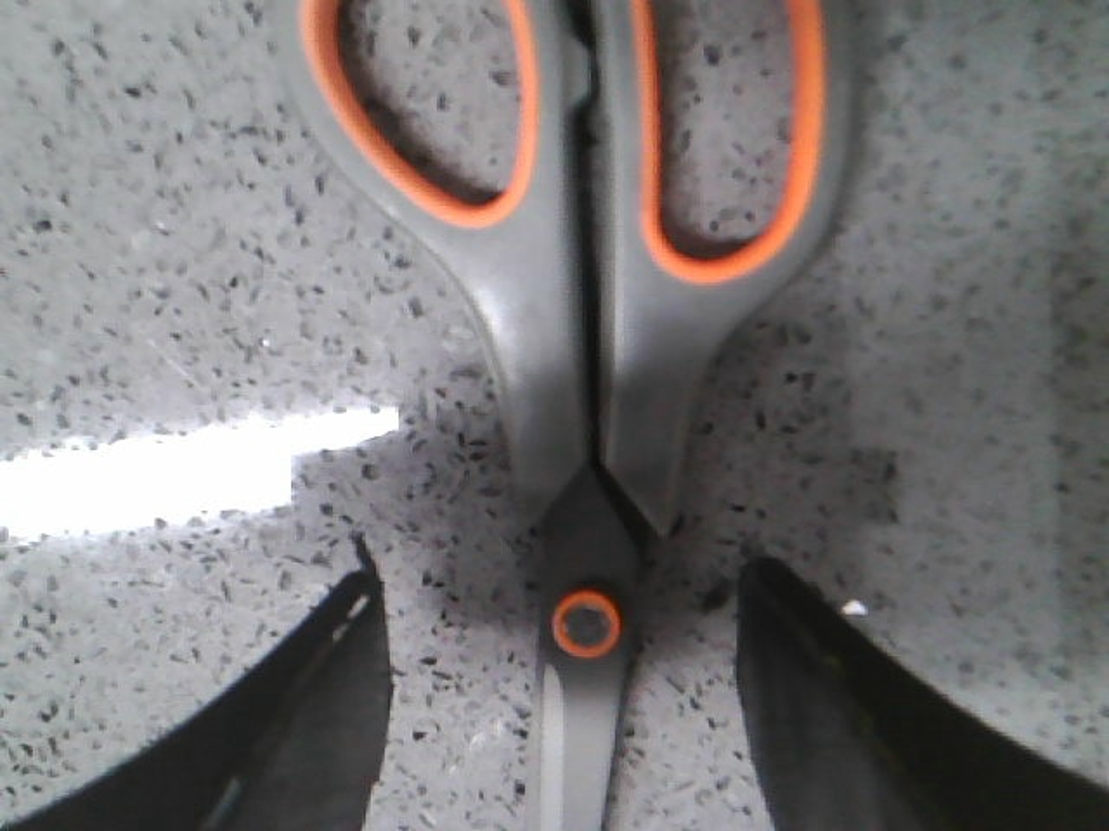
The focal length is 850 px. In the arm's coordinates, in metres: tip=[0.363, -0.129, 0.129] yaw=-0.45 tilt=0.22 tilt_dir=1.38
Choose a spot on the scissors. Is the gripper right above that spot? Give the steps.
Scissors: at (602, 341)
Going straight down, the gripper lands at: (569, 589)
Error right in the picture ≈ 0.006 m
Error up in the picture ≈ 0.038 m
Picture right, in the arm's axes = (cos(yaw), sin(yaw)) = (cos(-0.45), sin(-0.45)) = (0.900, -0.435)
Picture up, in the arm's axes = (-sin(yaw), cos(yaw)) = (0.435, 0.900)
Move = error right × picture right + error up × picture up = 0.006 × (0.900, -0.435) + 0.038 × (0.435, 0.900) = (0.022, 0.032) m
Target = tip + move = (0.363, -0.129) + (0.022, 0.032) = (0.385, -0.097) m
Length of the move = √(0.022² + 0.032²) = 0.039 m
Lined up (within 0.02 m)? 0.039 ≥ 0.02, so no
